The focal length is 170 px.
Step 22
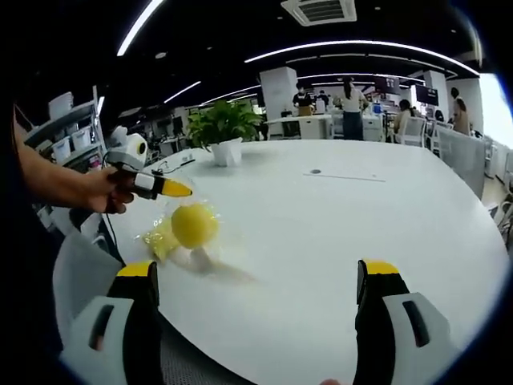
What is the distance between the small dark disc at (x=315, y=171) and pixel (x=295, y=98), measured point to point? 3.90 metres
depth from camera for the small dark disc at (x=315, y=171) 0.59 metres
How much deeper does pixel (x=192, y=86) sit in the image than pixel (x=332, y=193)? 4.17 metres
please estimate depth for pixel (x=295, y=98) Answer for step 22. 3.72 metres
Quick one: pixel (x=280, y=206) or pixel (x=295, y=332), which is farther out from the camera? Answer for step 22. pixel (x=280, y=206)
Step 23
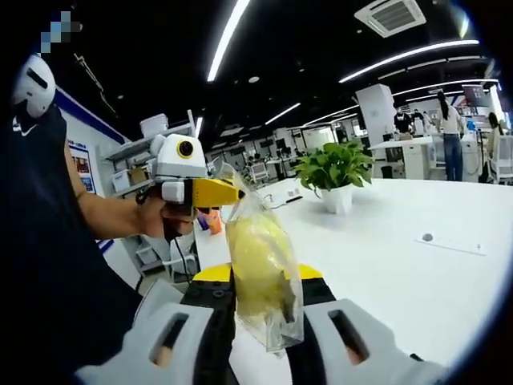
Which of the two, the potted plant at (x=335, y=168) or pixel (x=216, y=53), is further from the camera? pixel (x=216, y=53)
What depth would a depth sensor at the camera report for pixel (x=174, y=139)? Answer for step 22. 5.06 metres
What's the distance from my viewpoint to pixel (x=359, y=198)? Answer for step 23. 0.77 metres
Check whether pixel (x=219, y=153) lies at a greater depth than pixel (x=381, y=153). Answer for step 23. yes
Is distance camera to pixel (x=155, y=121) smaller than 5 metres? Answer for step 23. yes
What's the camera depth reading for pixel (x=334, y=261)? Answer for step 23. 0.42 metres
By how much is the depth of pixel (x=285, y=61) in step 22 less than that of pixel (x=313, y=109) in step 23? 1.12 metres
